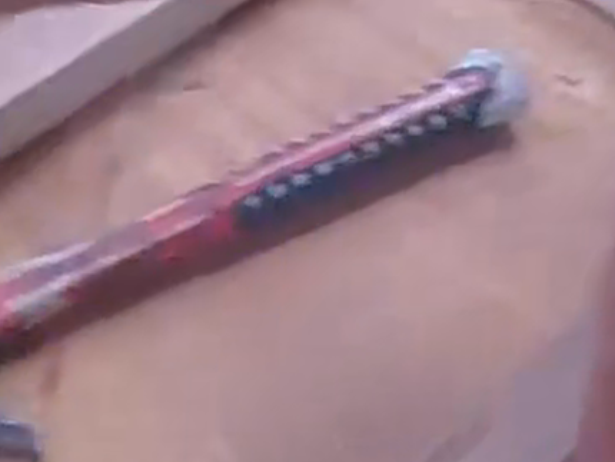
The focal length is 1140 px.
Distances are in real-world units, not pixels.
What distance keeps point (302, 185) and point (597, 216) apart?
0.141 meters

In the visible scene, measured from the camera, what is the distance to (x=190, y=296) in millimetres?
516

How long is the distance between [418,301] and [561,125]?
134mm

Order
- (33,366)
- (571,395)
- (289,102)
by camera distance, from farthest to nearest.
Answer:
(289,102)
(33,366)
(571,395)

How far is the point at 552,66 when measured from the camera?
0.596 meters

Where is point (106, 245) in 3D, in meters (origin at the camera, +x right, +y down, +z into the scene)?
(-0.090, 0.006, 0.505)

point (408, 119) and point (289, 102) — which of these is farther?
point (289, 102)

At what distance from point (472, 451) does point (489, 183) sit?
0.163m

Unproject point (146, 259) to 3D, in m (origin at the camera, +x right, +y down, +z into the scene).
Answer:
(-0.072, 0.013, 0.508)

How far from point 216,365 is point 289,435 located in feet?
0.151

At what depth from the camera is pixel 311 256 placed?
53.0 cm

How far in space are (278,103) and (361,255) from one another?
107mm

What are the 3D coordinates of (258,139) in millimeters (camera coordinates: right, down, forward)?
(-26, -47, 593)

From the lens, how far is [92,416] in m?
0.480

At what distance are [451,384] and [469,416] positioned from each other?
20 mm

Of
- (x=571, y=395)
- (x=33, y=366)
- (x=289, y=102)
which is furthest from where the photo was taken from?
(x=289, y=102)

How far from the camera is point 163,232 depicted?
0.509 m

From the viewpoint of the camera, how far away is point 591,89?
591mm

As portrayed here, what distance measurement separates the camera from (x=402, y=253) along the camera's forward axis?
0.532 m

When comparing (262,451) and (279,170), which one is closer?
(262,451)

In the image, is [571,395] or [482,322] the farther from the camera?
[482,322]

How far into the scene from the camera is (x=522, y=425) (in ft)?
1.461

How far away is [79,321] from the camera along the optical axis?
0.509m
